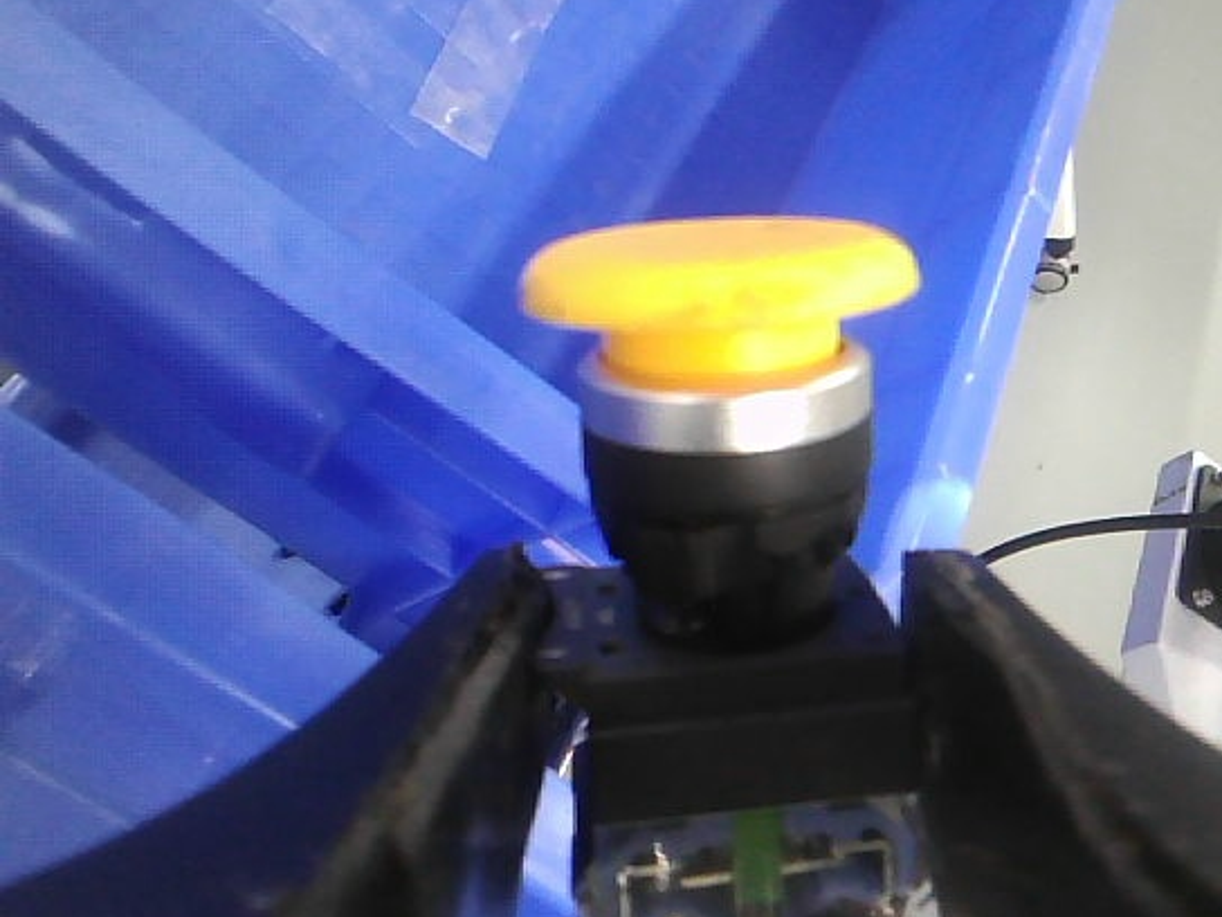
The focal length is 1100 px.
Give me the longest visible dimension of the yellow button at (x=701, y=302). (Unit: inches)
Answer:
1.4 inches end to end.
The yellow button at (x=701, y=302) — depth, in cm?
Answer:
I'd estimate 9.2 centimeters.
